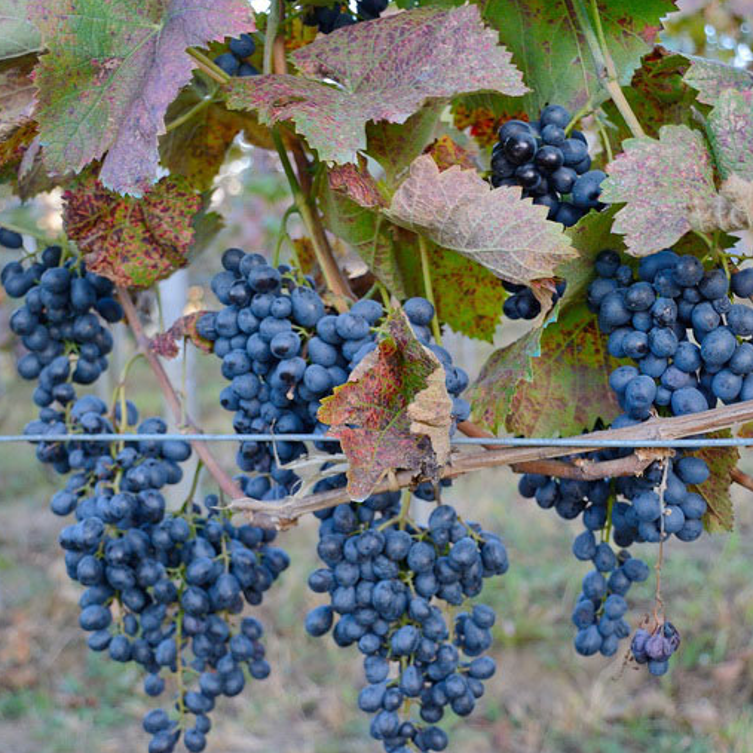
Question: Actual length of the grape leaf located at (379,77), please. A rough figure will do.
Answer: about 11cm

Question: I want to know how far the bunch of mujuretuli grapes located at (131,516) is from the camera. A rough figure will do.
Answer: about 58cm

